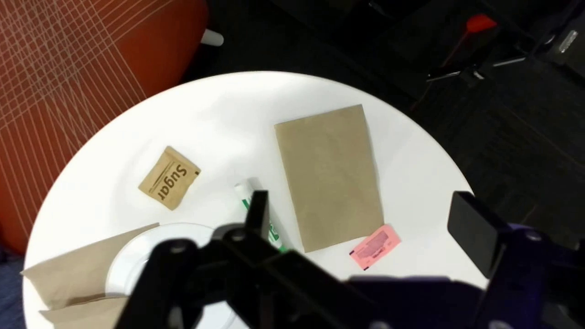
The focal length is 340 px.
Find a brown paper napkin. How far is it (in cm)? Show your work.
Pixel: (67, 278)
Edges: (88, 245), (104, 288)
Span in the image = √((104 − 88)² + (288 − 245)²) = 46 px
Physical span ≈ 6.0 cm
Depth = focal length × physical span / span in the image = 340 × 6.0 / 46 = 44.3 cm
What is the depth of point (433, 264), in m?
0.44
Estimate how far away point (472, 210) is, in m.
0.14
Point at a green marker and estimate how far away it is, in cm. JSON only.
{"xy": [242, 188], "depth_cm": 40.3}
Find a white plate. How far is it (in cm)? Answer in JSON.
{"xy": [129, 263], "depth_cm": 41.4}
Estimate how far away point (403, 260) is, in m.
0.44
